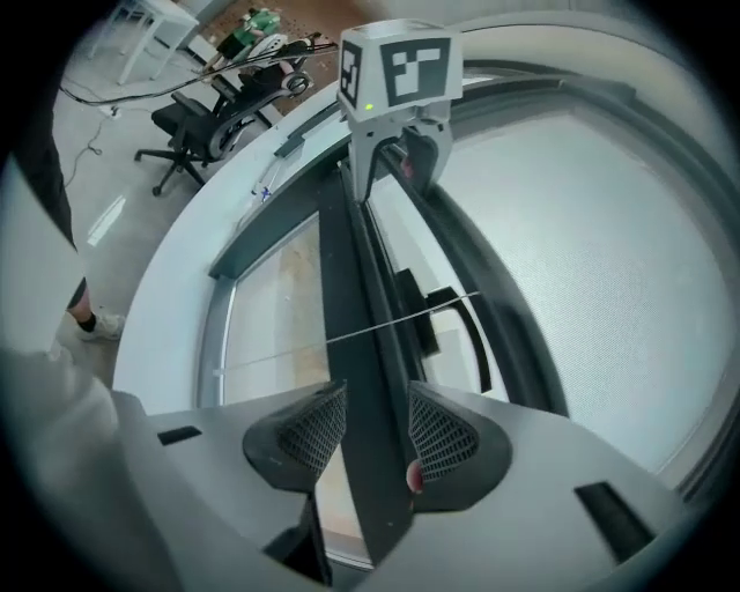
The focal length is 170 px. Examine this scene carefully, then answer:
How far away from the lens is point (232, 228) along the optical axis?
733mm

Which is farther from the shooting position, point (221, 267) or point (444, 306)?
point (221, 267)

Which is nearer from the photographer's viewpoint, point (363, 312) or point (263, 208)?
point (363, 312)

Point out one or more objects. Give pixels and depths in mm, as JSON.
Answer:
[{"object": "bar", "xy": [371, 346], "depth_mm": 183}]

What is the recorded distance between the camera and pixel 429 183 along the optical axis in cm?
20.1

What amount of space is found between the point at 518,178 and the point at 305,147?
1631 mm

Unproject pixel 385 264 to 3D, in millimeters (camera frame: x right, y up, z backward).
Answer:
(16, 42, -221)

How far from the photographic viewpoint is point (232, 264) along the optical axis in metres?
0.578

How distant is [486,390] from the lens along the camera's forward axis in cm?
13.7

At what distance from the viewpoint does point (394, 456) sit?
0.431 feet

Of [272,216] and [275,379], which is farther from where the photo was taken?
[272,216]

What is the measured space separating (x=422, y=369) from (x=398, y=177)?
0.298 meters

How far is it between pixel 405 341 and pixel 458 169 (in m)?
0.372

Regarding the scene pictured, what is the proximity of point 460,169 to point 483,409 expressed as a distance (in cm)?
42.0

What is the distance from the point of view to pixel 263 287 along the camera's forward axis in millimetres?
542

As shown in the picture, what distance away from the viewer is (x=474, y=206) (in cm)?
25.7

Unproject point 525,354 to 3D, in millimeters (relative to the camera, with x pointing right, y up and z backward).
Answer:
(121, -46, -108)

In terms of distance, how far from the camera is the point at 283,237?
1.802 feet
